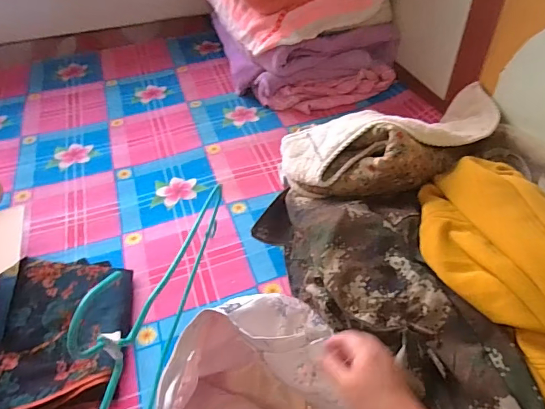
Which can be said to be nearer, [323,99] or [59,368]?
[59,368]

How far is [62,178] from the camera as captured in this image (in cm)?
111.9

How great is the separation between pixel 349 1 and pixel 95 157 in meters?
0.804

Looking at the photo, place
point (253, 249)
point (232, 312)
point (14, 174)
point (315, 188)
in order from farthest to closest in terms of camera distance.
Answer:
point (14, 174) > point (253, 249) > point (315, 188) > point (232, 312)

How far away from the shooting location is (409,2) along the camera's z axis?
1.180m

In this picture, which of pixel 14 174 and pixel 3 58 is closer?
pixel 14 174

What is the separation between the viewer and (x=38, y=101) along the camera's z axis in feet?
4.518

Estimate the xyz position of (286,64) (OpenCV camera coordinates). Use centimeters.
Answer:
(4.2, -38.3, 118.0)

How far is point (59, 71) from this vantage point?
1528mm

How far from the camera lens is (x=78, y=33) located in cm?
157.5

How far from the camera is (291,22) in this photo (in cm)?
113.6

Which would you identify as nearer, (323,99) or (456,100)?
(456,100)

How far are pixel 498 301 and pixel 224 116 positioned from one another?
0.918 metres

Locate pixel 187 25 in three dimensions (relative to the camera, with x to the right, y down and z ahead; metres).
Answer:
(-0.313, -0.669, 1.633)

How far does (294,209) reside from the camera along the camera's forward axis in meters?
0.808

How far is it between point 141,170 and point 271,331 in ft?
2.211

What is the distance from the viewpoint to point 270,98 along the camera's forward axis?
49.02 inches

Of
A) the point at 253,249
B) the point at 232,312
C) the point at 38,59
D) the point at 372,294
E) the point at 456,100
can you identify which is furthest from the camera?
the point at 38,59

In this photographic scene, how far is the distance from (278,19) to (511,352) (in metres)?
0.963

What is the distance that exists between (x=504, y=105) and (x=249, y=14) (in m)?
0.742

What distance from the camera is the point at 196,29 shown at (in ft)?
5.340

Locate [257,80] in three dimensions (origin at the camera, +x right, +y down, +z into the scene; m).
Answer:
(-0.041, -0.363, 1.272)

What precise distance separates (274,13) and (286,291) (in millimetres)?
768
